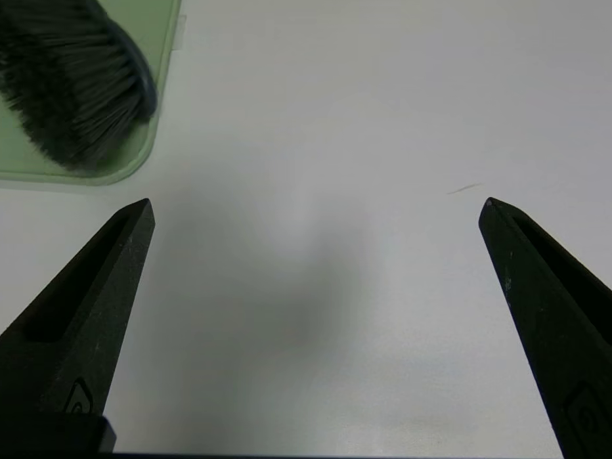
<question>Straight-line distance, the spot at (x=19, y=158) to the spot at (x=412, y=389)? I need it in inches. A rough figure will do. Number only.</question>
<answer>11</answer>
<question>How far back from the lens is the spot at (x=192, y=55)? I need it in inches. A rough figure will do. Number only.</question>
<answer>12</answer>
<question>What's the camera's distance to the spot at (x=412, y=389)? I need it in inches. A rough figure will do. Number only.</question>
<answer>9</answer>
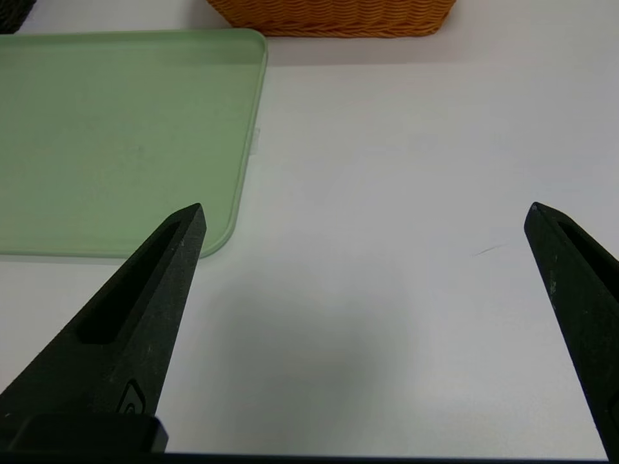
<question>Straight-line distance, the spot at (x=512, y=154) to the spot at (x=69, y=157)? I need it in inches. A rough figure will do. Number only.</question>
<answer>16</answer>
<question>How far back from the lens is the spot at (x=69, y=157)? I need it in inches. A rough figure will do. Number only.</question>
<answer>16</answer>
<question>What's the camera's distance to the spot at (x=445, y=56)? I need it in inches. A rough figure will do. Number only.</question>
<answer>16</answer>
